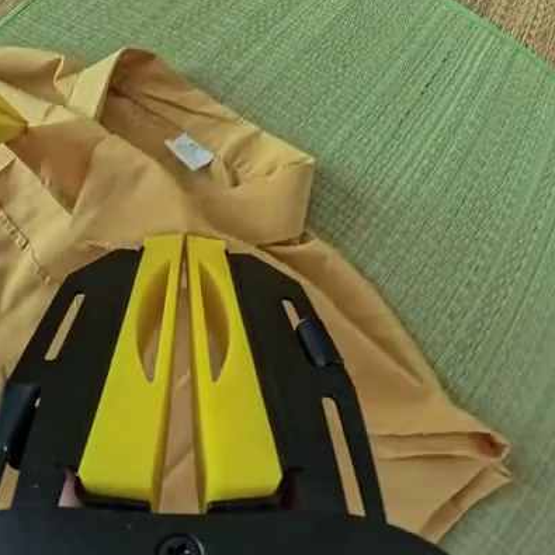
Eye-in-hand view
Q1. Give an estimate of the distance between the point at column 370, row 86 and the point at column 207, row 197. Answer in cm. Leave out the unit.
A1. 22.4

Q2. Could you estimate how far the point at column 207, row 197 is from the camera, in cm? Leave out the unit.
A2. 31.7

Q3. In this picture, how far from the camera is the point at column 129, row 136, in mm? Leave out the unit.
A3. 331

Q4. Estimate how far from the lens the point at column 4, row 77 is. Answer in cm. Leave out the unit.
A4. 33.6

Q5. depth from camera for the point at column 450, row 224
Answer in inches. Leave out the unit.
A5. 14.4

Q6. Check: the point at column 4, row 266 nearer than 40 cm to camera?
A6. yes

